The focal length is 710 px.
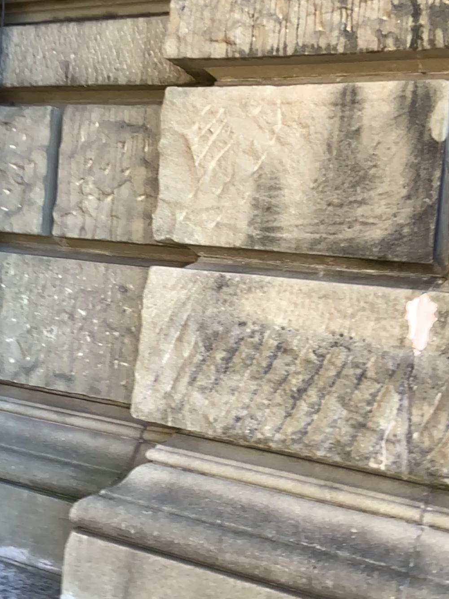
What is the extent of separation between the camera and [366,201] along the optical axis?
69.4 inches

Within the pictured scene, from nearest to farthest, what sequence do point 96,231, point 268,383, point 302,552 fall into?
point 302,552
point 268,383
point 96,231

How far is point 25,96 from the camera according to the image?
102 inches

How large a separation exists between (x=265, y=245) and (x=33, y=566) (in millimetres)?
1270

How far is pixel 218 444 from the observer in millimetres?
2044

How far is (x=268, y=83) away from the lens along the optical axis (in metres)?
1.99

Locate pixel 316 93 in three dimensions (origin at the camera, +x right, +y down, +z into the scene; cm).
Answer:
(24, -53, 184)

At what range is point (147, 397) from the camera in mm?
2000

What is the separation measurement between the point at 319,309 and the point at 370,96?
546mm

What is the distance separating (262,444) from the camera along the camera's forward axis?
1.91 meters

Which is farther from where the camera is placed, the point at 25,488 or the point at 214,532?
the point at 25,488

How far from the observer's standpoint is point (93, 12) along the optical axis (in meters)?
2.43

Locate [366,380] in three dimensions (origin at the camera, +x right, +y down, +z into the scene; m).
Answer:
(0.35, 0.20, 1.75)

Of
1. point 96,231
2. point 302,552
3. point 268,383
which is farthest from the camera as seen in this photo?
point 96,231

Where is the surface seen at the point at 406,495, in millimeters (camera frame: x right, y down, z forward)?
(457, 490, 1773)

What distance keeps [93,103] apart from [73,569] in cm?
150

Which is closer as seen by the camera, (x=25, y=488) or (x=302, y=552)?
(x=302, y=552)

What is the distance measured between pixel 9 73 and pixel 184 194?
0.98m

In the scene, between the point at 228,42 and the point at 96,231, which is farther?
the point at 96,231

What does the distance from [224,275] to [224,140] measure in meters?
0.37

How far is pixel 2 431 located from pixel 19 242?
2.15 ft

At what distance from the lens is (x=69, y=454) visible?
2.35m

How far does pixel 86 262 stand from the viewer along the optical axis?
2378mm
